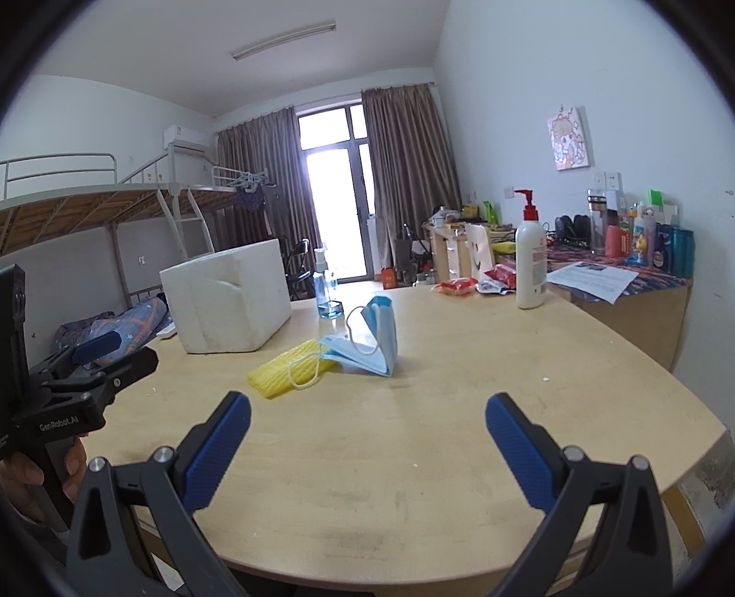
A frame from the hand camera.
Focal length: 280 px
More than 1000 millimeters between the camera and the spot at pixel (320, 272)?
Nope
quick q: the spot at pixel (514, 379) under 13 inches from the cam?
Yep
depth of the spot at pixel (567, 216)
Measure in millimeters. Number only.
918
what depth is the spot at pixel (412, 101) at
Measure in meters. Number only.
2.970
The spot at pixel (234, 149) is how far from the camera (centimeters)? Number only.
333.2
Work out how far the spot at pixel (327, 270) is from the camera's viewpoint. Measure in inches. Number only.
19.8
